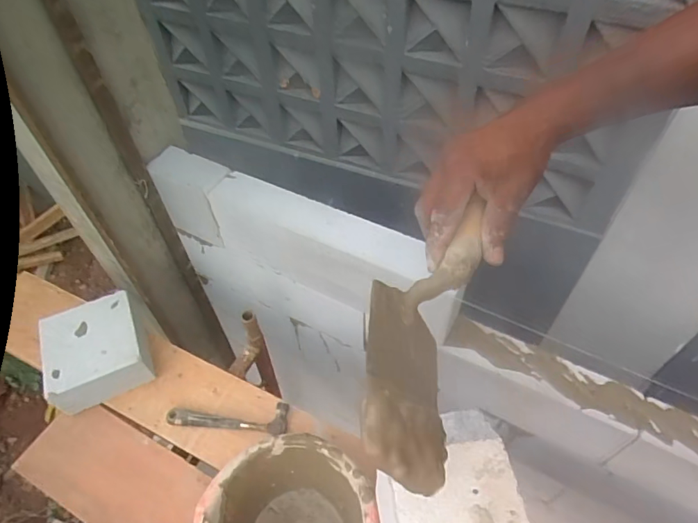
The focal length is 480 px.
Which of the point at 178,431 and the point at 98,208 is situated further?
the point at 98,208

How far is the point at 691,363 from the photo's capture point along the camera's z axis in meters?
1.650

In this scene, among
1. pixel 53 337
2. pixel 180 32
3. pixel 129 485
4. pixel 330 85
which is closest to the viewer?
pixel 129 485

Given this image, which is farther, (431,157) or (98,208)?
(431,157)

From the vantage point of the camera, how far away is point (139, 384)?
1.124m

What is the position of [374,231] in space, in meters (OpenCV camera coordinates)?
(0.057, -0.067, 1.073)

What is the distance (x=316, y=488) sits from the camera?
91.3 centimetres

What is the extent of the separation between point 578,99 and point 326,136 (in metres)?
1.405

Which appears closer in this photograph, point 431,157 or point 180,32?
point 431,157

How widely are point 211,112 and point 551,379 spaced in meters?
1.596

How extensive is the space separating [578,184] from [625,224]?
23.6 cm

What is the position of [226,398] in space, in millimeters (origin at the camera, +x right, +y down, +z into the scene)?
(-280, 314, 1108)

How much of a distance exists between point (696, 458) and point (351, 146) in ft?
4.192

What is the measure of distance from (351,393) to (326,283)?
0.683 metres

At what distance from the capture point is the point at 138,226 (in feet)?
4.340

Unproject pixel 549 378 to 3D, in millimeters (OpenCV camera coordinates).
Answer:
(430, 251, 1040)

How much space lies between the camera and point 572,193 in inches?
54.79

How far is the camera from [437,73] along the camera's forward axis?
4.164ft

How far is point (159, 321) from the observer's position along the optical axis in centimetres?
158.4

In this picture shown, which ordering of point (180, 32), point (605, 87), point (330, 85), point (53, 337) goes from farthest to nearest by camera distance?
point (180, 32), point (330, 85), point (53, 337), point (605, 87)

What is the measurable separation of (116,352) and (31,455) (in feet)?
0.885

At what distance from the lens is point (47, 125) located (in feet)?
3.386

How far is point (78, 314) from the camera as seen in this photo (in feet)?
3.773
